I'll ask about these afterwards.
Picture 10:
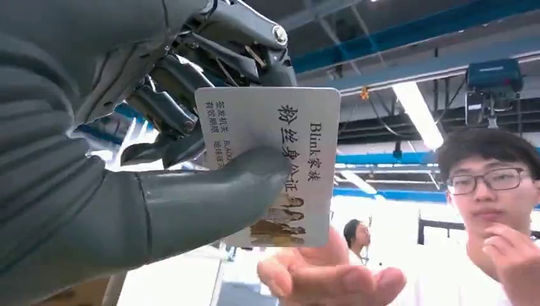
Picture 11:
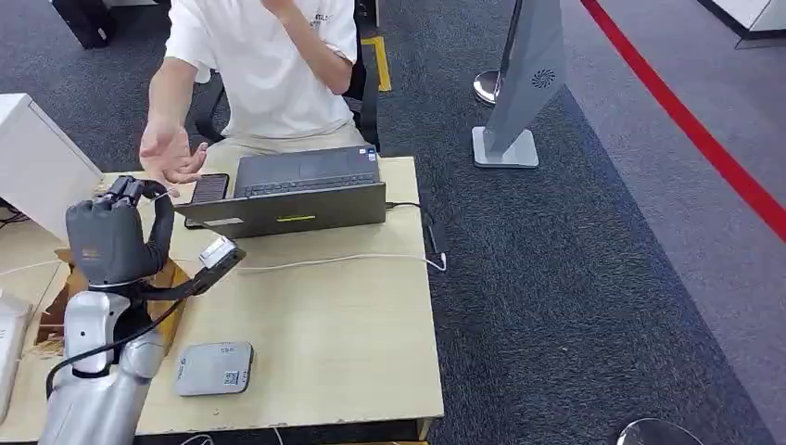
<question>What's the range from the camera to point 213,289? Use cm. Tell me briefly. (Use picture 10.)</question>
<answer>Estimated at 60.1 centimetres.</answer>
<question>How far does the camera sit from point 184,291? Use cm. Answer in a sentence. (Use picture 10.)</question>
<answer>Point 184,291 sits about 55.3 centimetres away.</answer>
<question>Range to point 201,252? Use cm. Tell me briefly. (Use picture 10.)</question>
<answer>55.4 centimetres or so.</answer>
